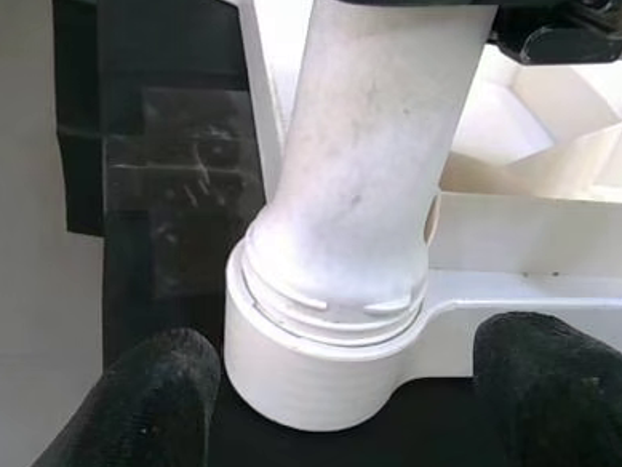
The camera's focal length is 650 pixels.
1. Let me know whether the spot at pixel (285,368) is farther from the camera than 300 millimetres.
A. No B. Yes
A. No
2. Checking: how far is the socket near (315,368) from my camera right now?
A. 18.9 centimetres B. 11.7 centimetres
A. 18.9 centimetres
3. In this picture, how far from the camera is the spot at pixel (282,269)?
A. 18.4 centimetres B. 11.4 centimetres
A. 18.4 centimetres
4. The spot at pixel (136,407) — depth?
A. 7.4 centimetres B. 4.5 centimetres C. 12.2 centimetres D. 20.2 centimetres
A. 7.4 centimetres
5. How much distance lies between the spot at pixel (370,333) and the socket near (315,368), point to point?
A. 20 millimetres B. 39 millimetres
A. 20 millimetres
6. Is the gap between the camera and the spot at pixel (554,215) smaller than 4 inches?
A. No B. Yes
A. No
